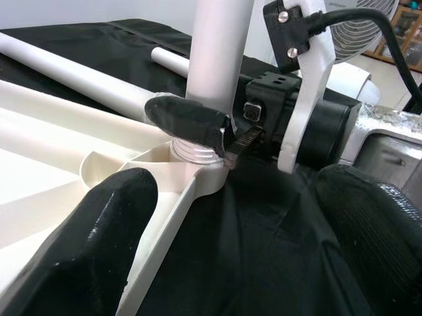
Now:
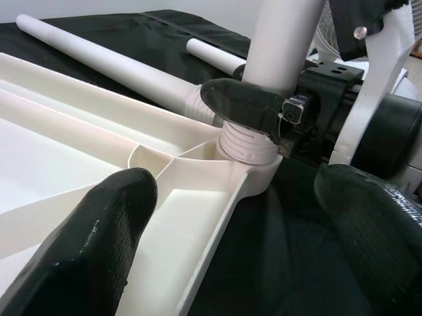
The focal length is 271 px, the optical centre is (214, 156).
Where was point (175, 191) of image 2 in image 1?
hidden
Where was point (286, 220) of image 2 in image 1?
[240, 217]
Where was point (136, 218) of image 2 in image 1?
on the gripper
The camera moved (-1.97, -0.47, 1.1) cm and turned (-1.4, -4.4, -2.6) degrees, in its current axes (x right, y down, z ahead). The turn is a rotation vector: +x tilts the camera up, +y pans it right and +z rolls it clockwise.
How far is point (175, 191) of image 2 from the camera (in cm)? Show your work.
In image 1: hidden, so can't triangulate
Depth by eye ≈ 18.4 cm
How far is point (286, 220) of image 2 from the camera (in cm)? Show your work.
In image 1: (240, 217)
Lens distortion: small
Corrected for the turn = (240, 217) rotated by (1.4, 4.4, 2.6) degrees = (258, 212)
Disparity in x = 258 - 286 = -28 px
Pixels from centre = 258 - 214 = 44 px
Depth = (focal length · move right - pixels from centre · move ahead) / disparity = (271 · (-1.97) - 44 · 1.1) / (-28) = (-533.87 - 48.4) / (-28) = -582.27 / (-28) = 20.8 cm
